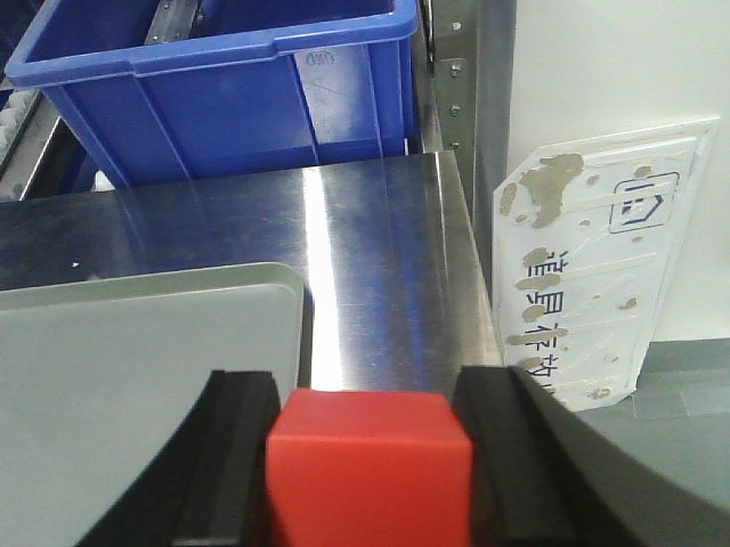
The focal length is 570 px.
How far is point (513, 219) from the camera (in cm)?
85.7
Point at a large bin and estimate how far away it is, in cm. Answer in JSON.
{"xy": [285, 84], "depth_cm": 50.3}
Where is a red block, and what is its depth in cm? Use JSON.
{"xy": [368, 470], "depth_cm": 9.0}
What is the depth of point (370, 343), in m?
0.399
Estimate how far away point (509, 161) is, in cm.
79.8
